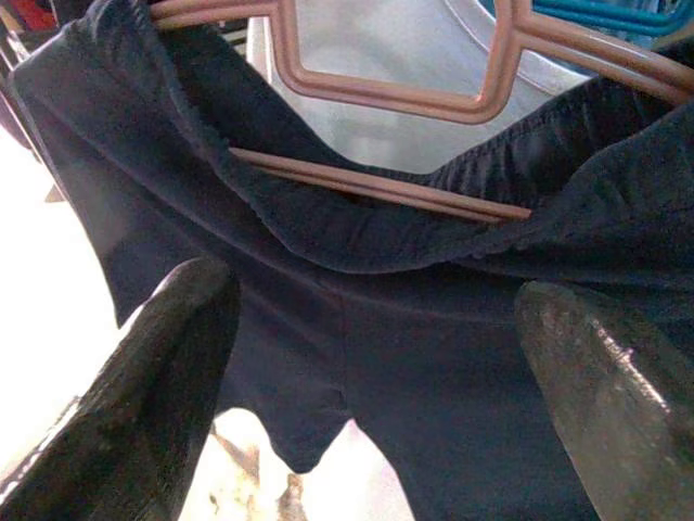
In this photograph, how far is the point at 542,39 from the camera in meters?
0.13

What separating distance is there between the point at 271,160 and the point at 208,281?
99 millimetres

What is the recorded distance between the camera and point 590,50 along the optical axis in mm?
124

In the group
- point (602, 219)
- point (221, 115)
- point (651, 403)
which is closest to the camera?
point (651, 403)

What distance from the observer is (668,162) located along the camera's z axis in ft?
0.37

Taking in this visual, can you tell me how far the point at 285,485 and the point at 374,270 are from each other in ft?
2.46

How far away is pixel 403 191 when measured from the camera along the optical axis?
0.17 m

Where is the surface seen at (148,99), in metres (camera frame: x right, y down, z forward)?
(-0.079, -0.062, 0.170)

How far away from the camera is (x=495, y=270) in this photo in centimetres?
15.5

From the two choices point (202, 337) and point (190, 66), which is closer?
point (202, 337)

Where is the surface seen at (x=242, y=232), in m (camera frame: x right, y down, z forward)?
(-0.047, -0.011, 0.189)

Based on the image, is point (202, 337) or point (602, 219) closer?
point (202, 337)

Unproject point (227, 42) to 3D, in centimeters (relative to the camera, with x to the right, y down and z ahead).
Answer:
(-4.9, -8.4, 17.1)

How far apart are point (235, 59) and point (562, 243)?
0.14m

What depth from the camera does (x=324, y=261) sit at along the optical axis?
0.551ft

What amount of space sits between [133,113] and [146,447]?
15.7cm

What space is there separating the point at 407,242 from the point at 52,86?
0.499ft

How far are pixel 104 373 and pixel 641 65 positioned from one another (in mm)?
146

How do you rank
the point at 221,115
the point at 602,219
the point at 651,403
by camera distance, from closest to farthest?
the point at 651,403 < the point at 602,219 < the point at 221,115

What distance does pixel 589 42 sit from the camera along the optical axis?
0.403 ft

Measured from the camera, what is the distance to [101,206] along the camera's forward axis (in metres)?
0.22

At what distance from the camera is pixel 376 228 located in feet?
0.56

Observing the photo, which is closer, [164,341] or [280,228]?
[164,341]
